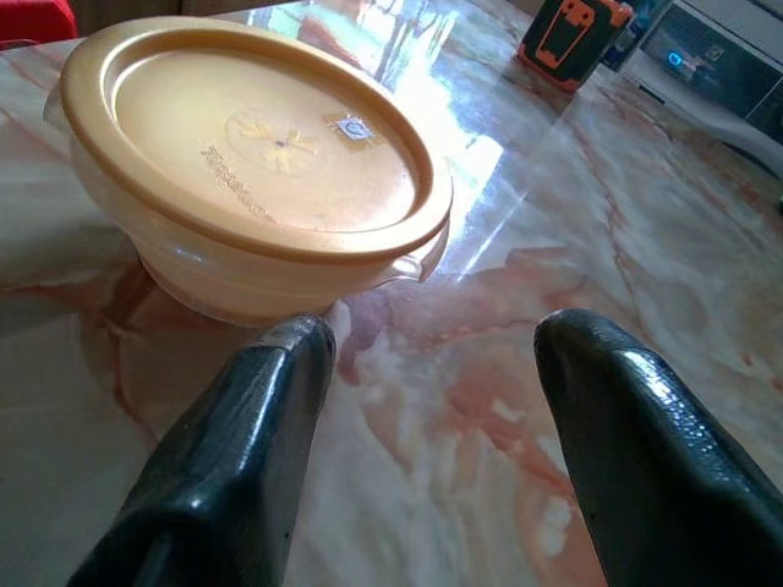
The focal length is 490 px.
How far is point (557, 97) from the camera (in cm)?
48.8
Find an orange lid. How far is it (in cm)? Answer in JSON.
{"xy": [240, 131], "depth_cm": 15.5}
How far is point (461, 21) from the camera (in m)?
0.528
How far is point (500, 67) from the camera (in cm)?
47.6
